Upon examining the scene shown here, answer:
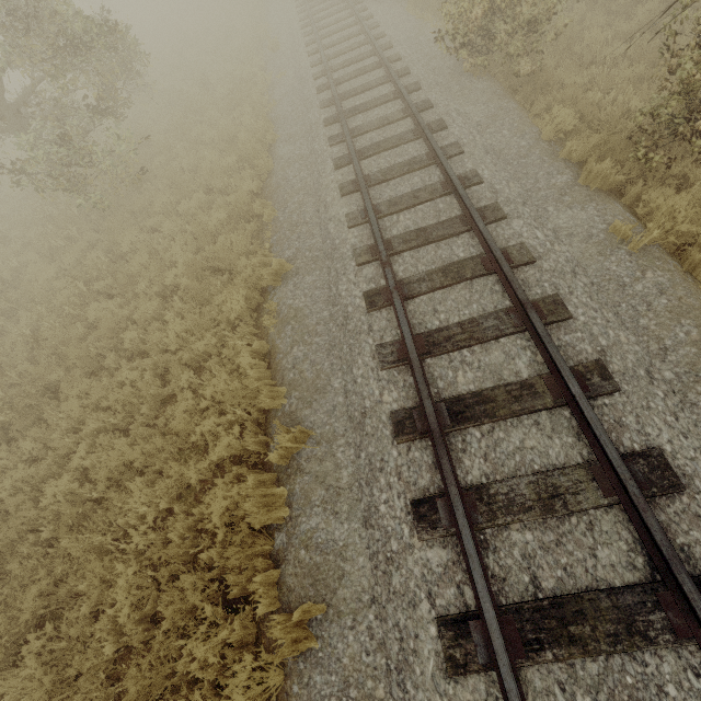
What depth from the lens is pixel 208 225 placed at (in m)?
9.00

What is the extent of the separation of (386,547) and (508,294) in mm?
3516

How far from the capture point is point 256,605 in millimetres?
3928

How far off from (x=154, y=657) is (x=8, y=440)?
5840 mm

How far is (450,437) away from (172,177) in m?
11.3

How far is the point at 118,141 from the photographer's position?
930 cm

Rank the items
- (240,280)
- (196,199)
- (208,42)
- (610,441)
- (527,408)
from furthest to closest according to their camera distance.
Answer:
(208,42), (196,199), (240,280), (527,408), (610,441)

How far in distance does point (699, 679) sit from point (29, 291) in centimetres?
1357

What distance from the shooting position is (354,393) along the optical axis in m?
4.81

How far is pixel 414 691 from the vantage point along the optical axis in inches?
121

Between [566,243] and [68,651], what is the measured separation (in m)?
8.64

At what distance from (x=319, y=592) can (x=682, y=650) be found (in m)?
3.12

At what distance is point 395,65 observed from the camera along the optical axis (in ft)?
31.5

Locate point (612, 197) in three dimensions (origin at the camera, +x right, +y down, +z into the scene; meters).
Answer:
(4.26, -2.48, 5.69)

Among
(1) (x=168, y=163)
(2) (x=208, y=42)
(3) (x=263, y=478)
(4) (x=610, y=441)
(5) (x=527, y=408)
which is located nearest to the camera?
(4) (x=610, y=441)

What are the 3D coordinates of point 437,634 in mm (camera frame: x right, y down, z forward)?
(795, 2594, 3199)

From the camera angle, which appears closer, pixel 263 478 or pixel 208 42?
pixel 263 478

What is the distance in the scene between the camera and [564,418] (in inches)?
151

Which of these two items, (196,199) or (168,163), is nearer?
(196,199)

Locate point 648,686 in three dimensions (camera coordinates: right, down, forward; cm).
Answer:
(230, 258, 270)

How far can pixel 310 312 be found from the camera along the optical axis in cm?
592

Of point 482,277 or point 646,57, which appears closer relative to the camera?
point 482,277

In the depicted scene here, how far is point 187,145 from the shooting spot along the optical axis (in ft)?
39.0
